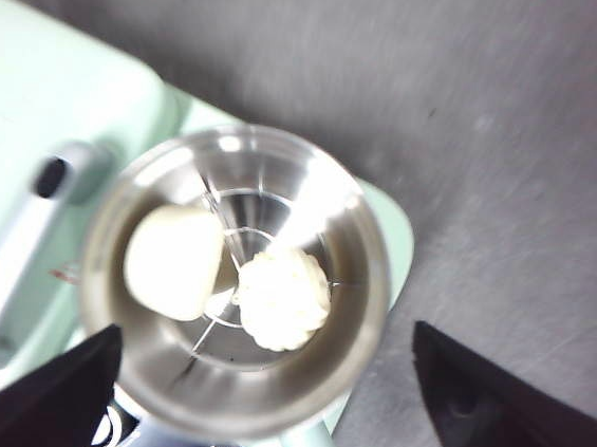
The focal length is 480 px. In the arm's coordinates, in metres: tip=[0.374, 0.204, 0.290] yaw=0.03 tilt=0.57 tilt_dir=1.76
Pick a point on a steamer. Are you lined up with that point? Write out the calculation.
Steamer: at (238, 284)
Spot straight below the gripper: (290, 327)
Gap right in the image ≈ -0.031 m
Gap up in the image ≈ 0.023 m
Image right, in the arm's axes = (cos(yaw), sin(yaw)) = (cos(0.03), sin(0.03)) = (1.000, 0.030)
Image up, in the arm's axes = (-sin(yaw), cos(yaw)) = (-0.030, 1.000)
Move = gap right × image right + gap up × image up = -0.031 × (1.000, 0.030) + 0.023 × (-0.030, 1.000) = (-0.032, 0.022) m
New position = tip + move = (0.374, 0.204) + (-0.032, 0.022) = (0.342, 0.226) m
Distance to move = √((-0.032)² + 0.022²) = 0.039 m
Lined up (within 0.02 m)? 0.039 ≥ 0.02, so no
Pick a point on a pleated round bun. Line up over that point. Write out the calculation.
Pleated round bun: at (284, 299)
Spot straight below the gripper: (290, 327)
Gap right in the image ≈ -0.003 m
Gap up in the image ≈ 0.014 m
Image right, in the arm's axes = (cos(yaw), sin(yaw)) = (cos(0.03), sin(0.03)) = (1.000, 0.030)
Image up, in the arm's axes = (-sin(yaw), cos(yaw)) = (-0.030, 1.000)
Move = gap right × image right + gap up × image up = -0.003 × (1.000, 0.030) + 0.014 × (-0.030, 1.000) = (-0.003, 0.014) m
New position = tip + move = (0.374, 0.204) + (-0.003, 0.014) = (0.371, 0.218) m
Distance to move = √((-0.003)² + 0.014²) = 0.014 m
Already lined up (within 0.02 m)? 0.014 < 0.02, so yes
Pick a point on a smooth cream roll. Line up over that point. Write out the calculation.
Smooth cream roll: at (173, 262)
Spot straight below the gripper: (290, 327)
Gap right in the image ≈ -0.062 m
Gap up in the image ≈ 0.033 m
Image right, in the arm's axes = (cos(yaw), sin(yaw)) = (cos(0.03), sin(0.03)) = (1.000, 0.030)
Image up, in the arm's axes = (-sin(yaw), cos(yaw)) = (-0.030, 1.000)
Move = gap right × image right + gap up × image up = -0.062 × (1.000, 0.030) + 0.033 × (-0.030, 1.000) = (-0.063, 0.031) m
New position = tip + move = (0.374, 0.204) + (-0.063, 0.031) = (0.311, 0.235) m
Distance to move = √((-0.063)² + 0.031²) = 0.070 m
Already lined up (within 0.02 m)? 0.070 ≥ 0.02, so no
